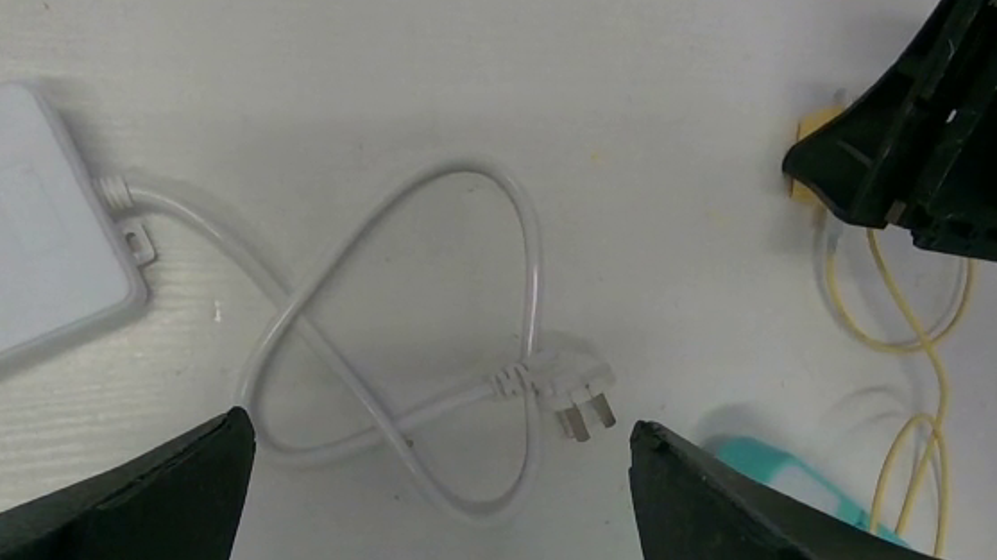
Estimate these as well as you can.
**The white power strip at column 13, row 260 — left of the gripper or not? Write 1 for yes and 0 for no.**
1

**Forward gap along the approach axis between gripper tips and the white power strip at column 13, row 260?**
About 76 mm

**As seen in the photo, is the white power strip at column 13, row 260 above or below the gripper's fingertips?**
Above

